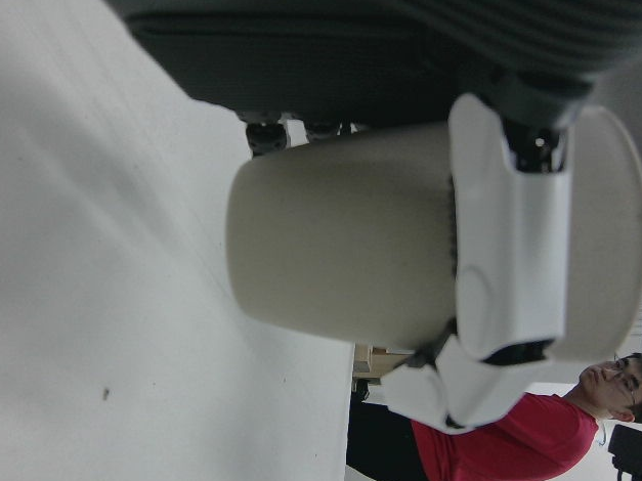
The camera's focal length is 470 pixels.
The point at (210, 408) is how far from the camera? 0.413 m
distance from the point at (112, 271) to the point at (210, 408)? 0.184 m
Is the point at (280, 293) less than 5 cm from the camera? no
